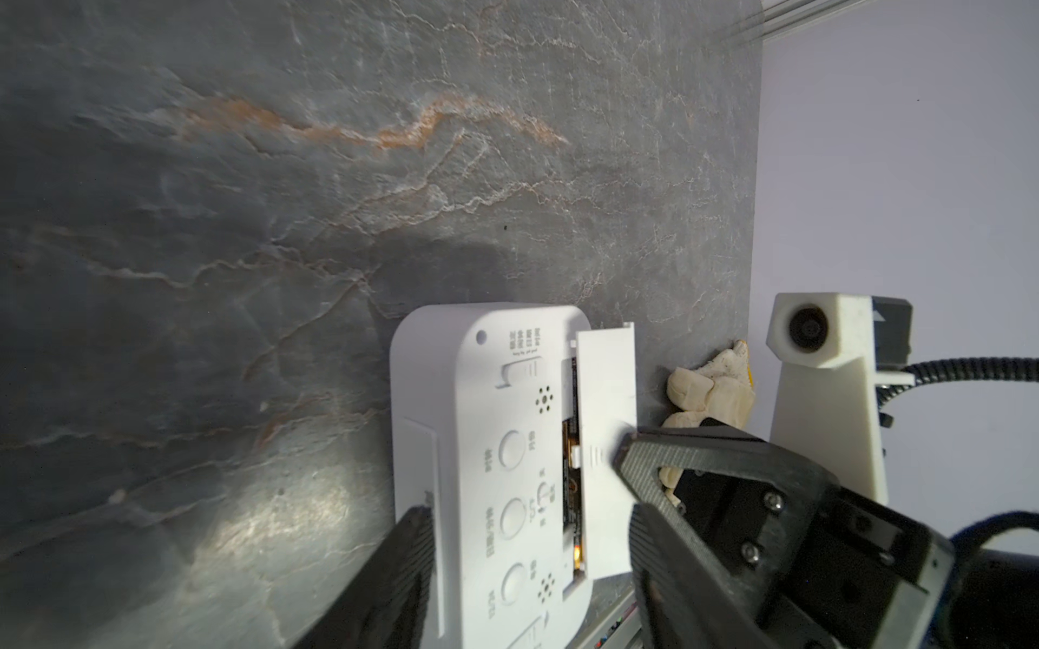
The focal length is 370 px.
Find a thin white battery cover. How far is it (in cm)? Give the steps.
Location: (606, 393)
Opposite edges: (604, 329), (612, 575)
Span in pixels = sqrt((612 - 604)**2 + (575 - 329)**2) = 246 px
Real span ~ 8.8 cm
Depth = focal length * real span / span in pixels = 370 * 8.8 / 246 = 13.2 cm
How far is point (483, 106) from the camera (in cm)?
16.9
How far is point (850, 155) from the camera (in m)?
0.547
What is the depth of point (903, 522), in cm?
11.7
